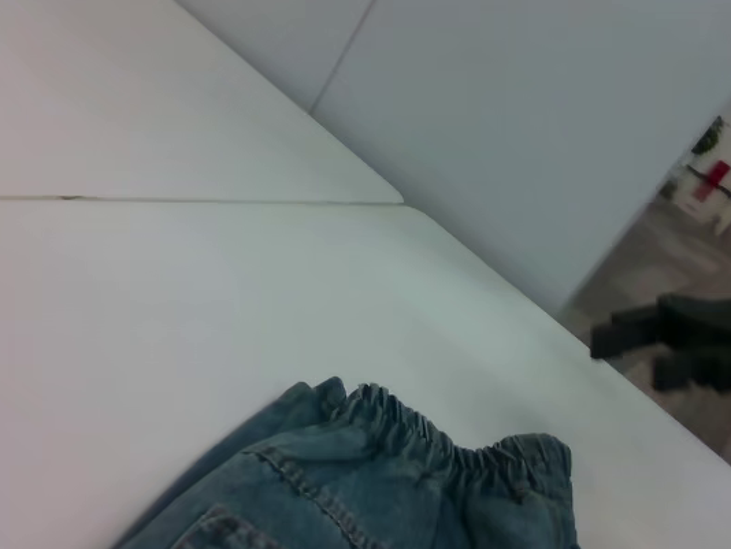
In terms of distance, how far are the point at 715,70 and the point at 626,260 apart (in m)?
3.423

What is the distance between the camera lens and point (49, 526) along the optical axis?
1.025 feet

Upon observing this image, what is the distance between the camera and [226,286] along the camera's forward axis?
1.750 feet

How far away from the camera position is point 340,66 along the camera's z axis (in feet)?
3.133

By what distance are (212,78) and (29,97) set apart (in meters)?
0.306

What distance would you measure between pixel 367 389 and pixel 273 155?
0.400m

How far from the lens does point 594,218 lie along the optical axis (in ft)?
2.726

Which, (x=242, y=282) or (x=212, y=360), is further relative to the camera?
(x=242, y=282)

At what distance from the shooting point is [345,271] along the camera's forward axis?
657 millimetres

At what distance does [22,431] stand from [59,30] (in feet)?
1.716

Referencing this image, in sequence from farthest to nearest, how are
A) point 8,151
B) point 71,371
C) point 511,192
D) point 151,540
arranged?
point 511,192 → point 8,151 → point 71,371 → point 151,540

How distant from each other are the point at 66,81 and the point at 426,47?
0.385 meters

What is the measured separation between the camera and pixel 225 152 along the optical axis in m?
0.733

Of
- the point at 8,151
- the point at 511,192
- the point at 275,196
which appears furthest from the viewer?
the point at 511,192

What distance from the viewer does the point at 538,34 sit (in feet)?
2.725

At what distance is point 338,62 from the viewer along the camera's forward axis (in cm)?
95.6

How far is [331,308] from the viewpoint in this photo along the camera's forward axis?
589 mm

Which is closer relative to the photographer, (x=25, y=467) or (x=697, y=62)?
(x=25, y=467)

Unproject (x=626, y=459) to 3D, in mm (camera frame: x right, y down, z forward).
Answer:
(203, 144, 649)

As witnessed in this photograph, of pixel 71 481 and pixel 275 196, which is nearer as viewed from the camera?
pixel 71 481

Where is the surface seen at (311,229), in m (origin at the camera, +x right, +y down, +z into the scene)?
(-0.045, -0.038, 0.691)

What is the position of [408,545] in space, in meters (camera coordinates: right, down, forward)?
(0.019, 0.121, 0.373)

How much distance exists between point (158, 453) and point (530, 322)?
1.615 feet
